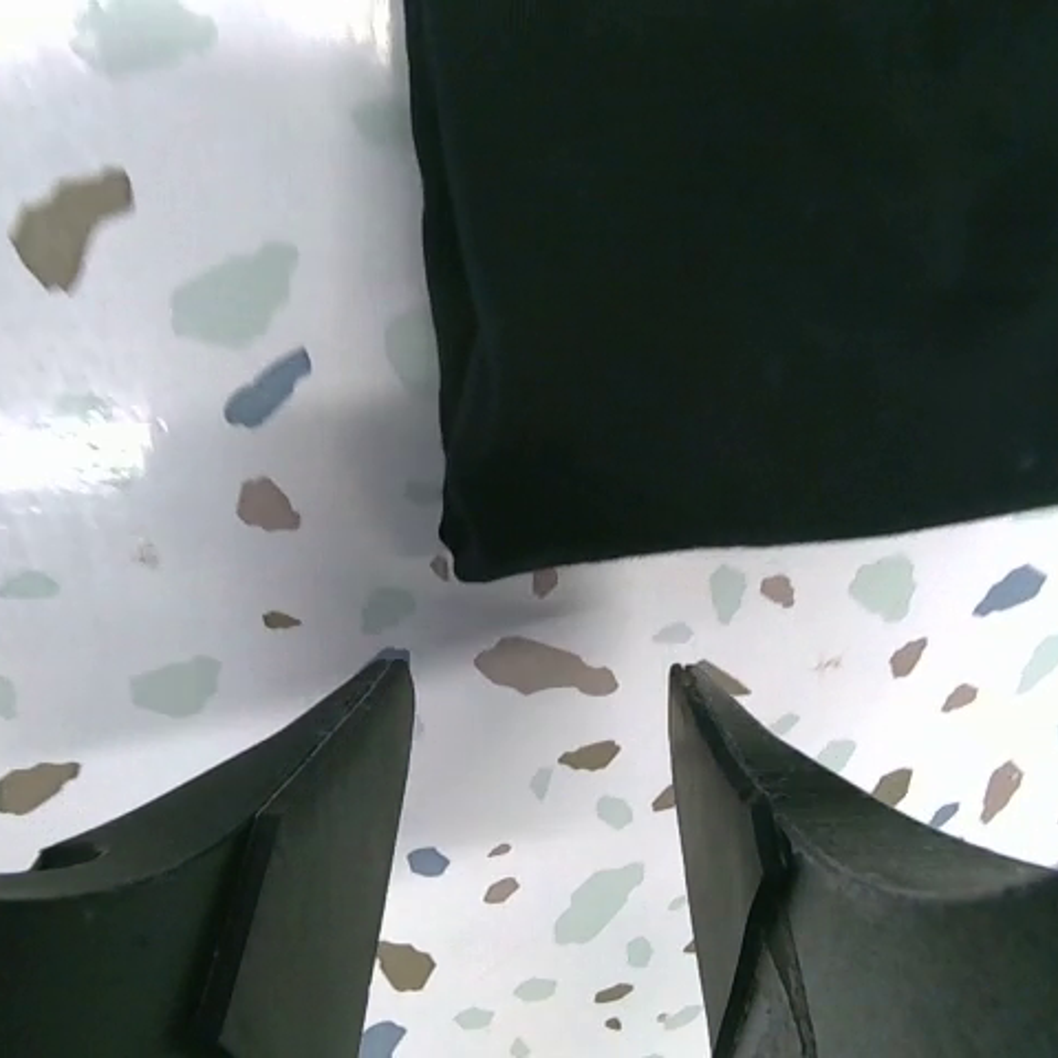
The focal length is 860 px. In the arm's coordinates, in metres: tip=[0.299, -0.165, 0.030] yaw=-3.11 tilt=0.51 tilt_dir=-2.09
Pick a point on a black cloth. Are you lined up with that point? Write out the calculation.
Black cloth: at (794, 270)
Spot straight below the gripper: (511, 620)
Offset right in the image ~ 0.049 m
Offset up in the image ~ 0.064 m
Image right, in the arm's axes = (cos(yaw), sin(yaw)) = (cos(-3.11), sin(-3.11)) = (-1.000, -0.032)
Image up, in the arm's axes = (-sin(yaw), cos(yaw)) = (0.032, -1.000)
Move = offset right * image right + offset up * image up = 0.049 * (-1.000, -0.032) + 0.064 * (0.032, -1.000) = (-0.047, -0.066) m
Goal = tip + move = (0.299, -0.165) + (-0.047, -0.066) = (0.252, -0.231) m
Length of the move = sqrt((-0.047)**2 + (-0.066)**2) = 0.081 m
Lined up (within 0.02 m)? 0.081 >= 0.02, so no
